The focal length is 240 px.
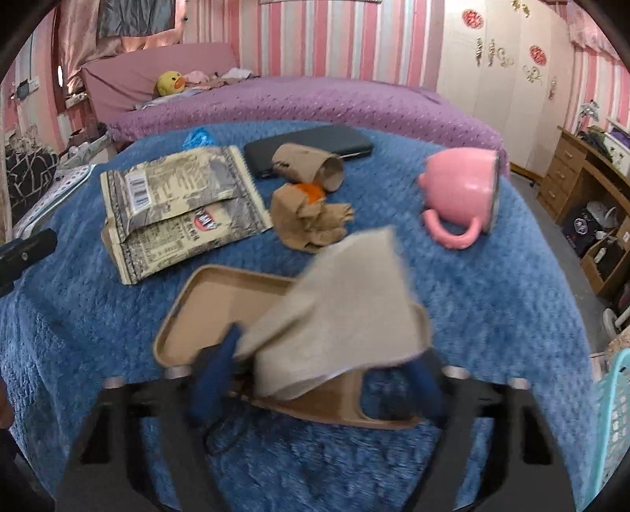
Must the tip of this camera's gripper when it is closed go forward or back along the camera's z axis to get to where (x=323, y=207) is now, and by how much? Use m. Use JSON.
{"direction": "forward", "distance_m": 0.021}

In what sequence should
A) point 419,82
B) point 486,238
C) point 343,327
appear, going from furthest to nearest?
point 419,82
point 486,238
point 343,327

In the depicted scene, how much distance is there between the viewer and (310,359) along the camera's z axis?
0.276ft

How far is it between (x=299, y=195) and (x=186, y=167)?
0.351 feet

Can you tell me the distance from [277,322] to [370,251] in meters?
0.045

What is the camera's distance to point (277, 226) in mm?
170

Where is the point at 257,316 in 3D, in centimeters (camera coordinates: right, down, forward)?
(-3.3, 3.3, 13.2)

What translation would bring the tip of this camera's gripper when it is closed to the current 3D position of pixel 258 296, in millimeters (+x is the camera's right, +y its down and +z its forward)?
(-36, -14, 13)

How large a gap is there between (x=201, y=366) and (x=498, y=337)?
166mm

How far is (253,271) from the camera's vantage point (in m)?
0.158

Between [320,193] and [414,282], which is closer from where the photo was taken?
[414,282]

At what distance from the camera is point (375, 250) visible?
0.266 ft

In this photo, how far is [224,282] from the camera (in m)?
0.148

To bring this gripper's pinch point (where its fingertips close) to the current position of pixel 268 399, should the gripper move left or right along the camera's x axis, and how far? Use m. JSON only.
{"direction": "left", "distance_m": 0.023}

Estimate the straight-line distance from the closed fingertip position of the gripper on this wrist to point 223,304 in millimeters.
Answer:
58

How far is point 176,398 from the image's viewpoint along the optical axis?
0.184ft

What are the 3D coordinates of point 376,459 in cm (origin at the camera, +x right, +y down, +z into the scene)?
(2.8, 9.2, 8.0)

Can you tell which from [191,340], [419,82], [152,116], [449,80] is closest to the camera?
[191,340]

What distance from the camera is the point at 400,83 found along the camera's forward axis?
6.689 feet

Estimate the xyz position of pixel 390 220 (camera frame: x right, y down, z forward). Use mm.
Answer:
(63, -32, 199)

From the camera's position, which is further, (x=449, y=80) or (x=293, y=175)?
(x=449, y=80)

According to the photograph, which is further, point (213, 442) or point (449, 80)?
point (449, 80)

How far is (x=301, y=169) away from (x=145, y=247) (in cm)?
13.8

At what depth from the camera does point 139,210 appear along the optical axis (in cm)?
14.3

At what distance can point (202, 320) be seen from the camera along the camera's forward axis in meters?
0.129

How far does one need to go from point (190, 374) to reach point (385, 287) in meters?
0.074

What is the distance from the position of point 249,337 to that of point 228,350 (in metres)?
0.012
